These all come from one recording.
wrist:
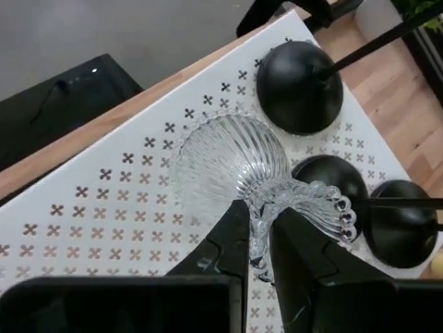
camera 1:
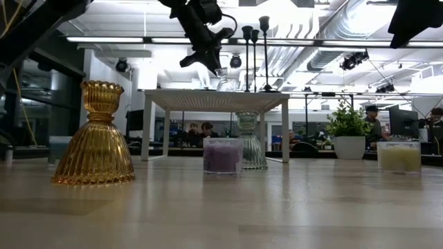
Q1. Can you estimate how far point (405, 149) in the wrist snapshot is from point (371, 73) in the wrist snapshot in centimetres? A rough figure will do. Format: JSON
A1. {"result_cm": 13}

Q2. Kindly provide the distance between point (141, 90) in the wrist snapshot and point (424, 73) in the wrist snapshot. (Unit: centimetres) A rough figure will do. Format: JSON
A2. {"result_cm": 59}

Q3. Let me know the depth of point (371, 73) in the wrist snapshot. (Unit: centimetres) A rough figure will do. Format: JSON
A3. {"result_cm": 44}

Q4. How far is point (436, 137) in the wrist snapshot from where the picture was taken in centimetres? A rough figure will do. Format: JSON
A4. {"result_cm": 47}

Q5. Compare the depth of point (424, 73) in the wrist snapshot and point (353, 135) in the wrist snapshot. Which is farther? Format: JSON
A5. {"result": "point (424, 73) in the wrist snapshot"}

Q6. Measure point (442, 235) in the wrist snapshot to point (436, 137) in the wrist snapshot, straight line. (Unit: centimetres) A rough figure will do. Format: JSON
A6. {"result_cm": 30}

